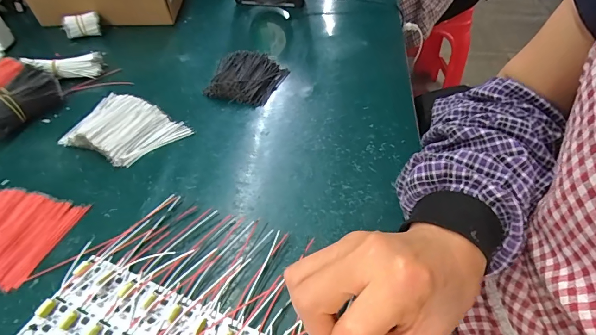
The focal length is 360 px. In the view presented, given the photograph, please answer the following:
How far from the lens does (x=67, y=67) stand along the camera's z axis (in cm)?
48.8

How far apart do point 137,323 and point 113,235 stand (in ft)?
0.303

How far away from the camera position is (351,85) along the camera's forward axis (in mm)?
467

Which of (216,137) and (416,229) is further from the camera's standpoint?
(216,137)

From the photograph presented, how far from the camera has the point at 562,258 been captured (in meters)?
0.232

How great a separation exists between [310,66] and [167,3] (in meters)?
0.296

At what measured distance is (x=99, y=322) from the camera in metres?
0.264

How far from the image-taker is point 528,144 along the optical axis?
29.3 centimetres

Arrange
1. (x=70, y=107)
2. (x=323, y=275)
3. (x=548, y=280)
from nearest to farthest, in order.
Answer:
(x=323, y=275) → (x=548, y=280) → (x=70, y=107)

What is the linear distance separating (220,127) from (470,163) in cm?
26.8

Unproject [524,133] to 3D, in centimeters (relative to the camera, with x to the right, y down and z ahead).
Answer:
(18.4, -2.8, 29.0)

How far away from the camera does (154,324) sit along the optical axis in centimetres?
26.2

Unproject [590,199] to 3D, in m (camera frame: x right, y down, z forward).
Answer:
(0.159, 0.017, 0.193)

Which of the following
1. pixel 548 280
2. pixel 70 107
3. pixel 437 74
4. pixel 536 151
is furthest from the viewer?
pixel 437 74

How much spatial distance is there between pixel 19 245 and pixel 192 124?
0.202 m

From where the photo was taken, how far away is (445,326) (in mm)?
203

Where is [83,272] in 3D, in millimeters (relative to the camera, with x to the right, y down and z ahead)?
(-174, 86, 290)

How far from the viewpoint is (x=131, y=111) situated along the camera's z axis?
0.424m

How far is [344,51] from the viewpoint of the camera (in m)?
0.519

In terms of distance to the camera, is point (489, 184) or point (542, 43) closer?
point (489, 184)

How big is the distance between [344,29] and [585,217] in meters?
0.456

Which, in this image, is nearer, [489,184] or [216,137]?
[489,184]

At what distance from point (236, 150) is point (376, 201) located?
0.159 meters
